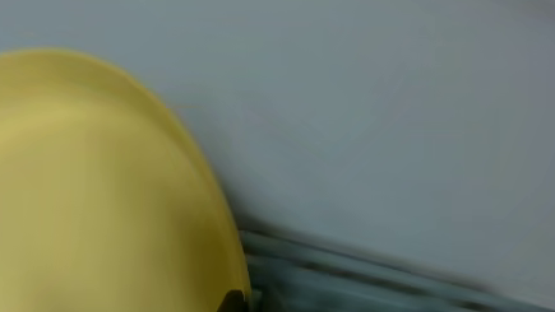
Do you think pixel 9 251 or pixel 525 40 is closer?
pixel 9 251

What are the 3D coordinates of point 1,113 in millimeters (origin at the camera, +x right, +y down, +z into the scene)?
(-94, -14, 134)

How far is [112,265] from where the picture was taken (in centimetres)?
12.2

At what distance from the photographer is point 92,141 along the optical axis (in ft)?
0.42

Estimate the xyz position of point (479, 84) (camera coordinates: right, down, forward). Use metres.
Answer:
(0.176, -0.062, 0.381)

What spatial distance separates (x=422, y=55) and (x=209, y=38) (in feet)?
0.58

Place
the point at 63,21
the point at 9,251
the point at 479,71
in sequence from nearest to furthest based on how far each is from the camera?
the point at 9,251 < the point at 63,21 < the point at 479,71

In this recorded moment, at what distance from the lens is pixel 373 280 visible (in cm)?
45.0

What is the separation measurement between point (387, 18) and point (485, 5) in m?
0.07

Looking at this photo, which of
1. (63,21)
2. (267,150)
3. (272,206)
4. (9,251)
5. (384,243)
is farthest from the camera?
(384,243)

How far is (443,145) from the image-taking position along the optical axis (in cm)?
42.9

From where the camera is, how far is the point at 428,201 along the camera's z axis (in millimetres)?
485

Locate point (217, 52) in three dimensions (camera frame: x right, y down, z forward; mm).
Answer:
(-51, -86, 348)

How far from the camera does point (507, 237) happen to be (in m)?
0.53

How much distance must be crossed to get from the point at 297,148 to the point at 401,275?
0.588 ft

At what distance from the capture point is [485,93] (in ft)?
1.27

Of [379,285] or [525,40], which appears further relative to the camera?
[379,285]

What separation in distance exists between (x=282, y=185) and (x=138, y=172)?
340 mm

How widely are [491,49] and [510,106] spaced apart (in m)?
0.07

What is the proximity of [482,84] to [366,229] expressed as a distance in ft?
0.71

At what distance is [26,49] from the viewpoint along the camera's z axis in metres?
0.34

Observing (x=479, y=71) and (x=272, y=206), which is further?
(x=272, y=206)

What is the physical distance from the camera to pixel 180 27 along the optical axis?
0.33m
